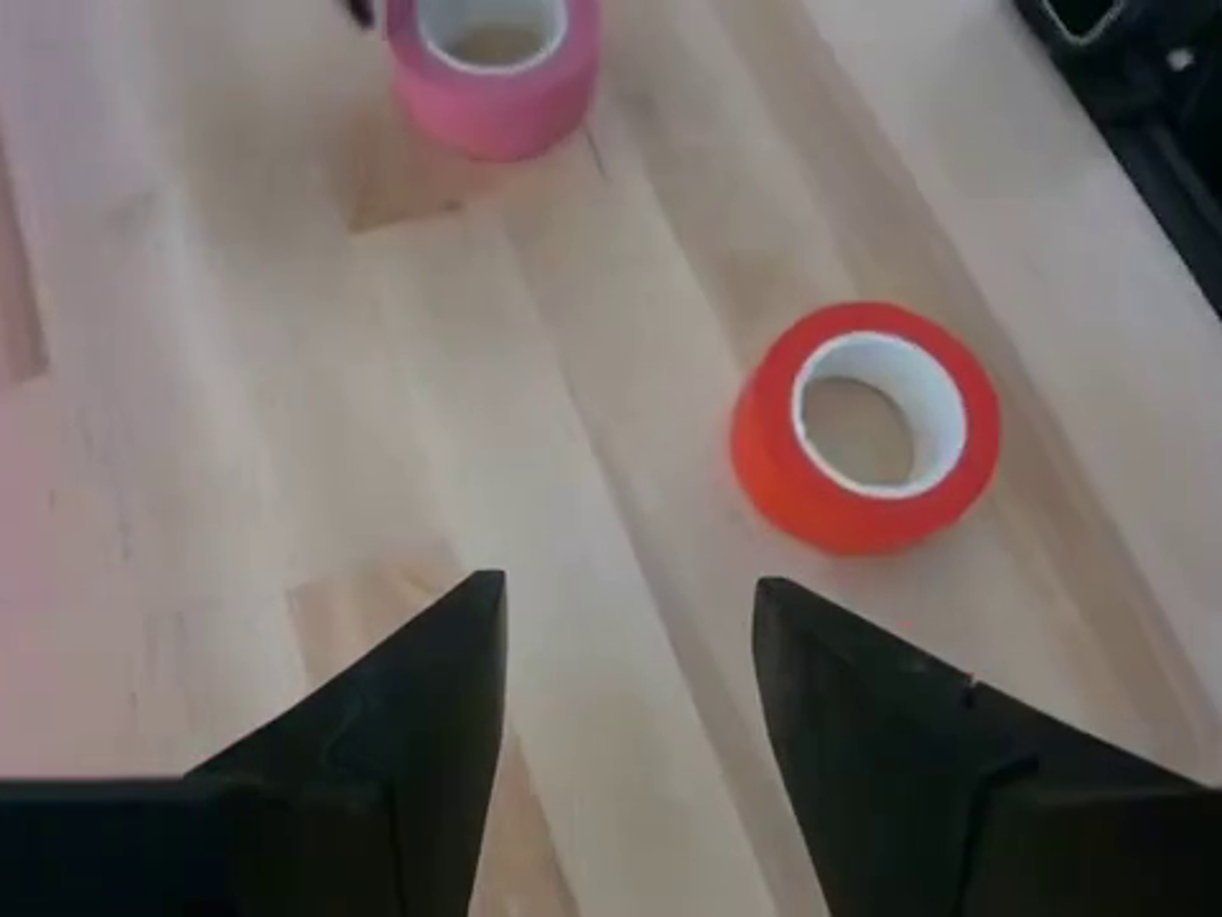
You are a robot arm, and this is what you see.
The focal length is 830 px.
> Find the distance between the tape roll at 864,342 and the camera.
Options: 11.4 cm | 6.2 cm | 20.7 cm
20.7 cm
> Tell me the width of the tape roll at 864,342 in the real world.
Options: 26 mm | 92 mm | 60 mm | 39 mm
60 mm
